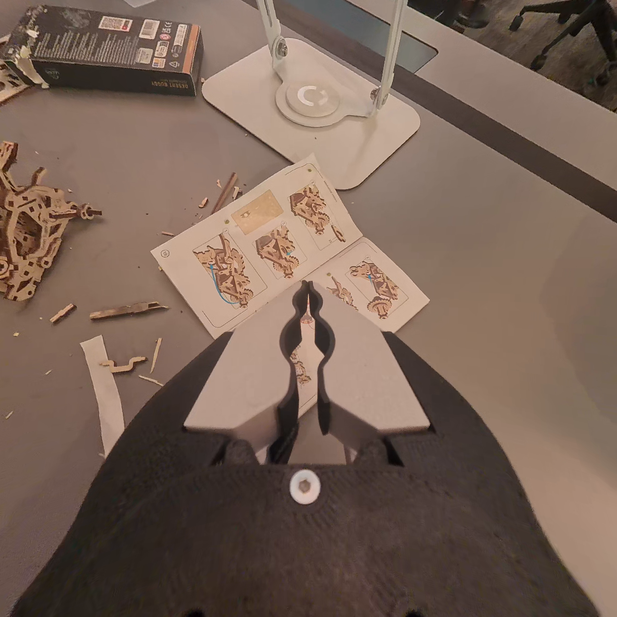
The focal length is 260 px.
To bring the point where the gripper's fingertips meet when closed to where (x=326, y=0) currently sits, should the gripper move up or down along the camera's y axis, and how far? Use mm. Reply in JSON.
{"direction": "up", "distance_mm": 449}

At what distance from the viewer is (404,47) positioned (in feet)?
1.191

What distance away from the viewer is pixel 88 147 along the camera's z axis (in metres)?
0.265

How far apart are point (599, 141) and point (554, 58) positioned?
2155mm

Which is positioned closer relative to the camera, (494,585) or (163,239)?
(494,585)

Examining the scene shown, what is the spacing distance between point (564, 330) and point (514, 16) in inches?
106.91

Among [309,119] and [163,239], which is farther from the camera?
[309,119]

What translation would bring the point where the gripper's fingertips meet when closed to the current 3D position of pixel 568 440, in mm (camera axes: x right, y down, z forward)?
(200, 117, 47)

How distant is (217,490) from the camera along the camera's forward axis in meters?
0.049

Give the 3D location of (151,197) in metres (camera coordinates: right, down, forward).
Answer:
(-0.151, -0.107, 0.250)

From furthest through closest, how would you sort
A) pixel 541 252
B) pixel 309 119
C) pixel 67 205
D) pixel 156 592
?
1. pixel 309 119
2. pixel 541 252
3. pixel 67 205
4. pixel 156 592

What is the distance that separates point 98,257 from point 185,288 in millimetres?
89

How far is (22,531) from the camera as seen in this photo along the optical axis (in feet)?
0.524

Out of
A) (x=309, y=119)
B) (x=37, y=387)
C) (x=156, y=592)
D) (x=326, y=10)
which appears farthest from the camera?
(x=326, y=10)

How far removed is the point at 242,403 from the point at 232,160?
280 millimetres

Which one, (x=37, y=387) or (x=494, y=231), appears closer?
(x=37, y=387)

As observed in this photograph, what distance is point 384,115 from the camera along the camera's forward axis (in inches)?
12.10

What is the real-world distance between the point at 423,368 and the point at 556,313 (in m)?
0.247

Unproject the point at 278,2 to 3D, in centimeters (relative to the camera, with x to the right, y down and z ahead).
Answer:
(-4.4, -44.8, 37.9)

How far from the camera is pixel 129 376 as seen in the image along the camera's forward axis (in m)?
0.194

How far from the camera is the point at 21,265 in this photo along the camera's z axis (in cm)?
19.5

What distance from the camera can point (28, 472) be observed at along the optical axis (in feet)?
0.558

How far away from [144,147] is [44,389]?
243 mm

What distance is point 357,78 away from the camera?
326 mm

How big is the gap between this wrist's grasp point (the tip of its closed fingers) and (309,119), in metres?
0.241

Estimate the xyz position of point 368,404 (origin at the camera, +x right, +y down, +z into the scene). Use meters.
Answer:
(0.016, 0.026, 0.070)

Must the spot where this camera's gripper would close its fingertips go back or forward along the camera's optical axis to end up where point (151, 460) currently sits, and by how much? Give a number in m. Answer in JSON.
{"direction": "back", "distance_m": 0.096}
